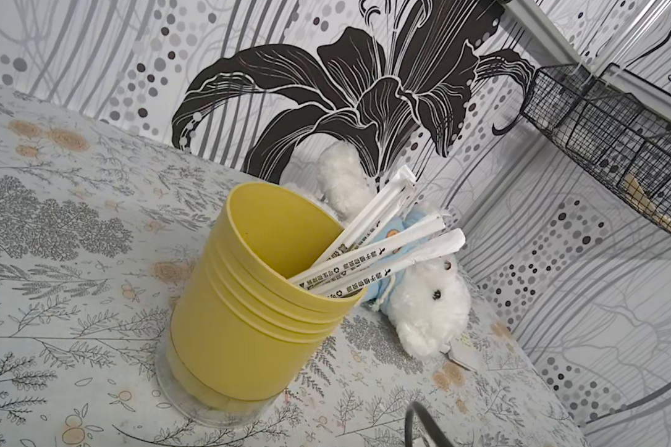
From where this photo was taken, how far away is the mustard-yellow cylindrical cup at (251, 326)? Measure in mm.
I'd estimate 268 millimeters.
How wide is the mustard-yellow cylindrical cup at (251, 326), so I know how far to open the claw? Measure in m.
Around 0.097 meters, I'd say.
